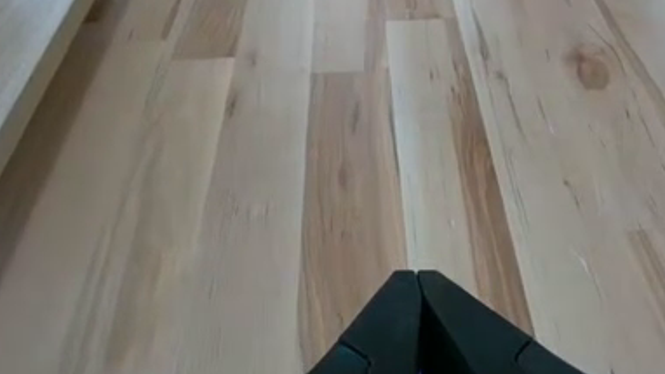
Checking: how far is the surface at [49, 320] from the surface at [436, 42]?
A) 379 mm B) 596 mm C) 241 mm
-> C)
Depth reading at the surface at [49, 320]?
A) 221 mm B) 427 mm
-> A)
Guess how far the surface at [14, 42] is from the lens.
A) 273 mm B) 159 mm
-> A)
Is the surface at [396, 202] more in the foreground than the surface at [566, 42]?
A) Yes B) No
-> A)
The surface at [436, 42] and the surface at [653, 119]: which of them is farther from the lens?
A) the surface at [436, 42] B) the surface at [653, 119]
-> A)
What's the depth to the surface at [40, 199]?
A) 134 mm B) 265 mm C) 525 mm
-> B)
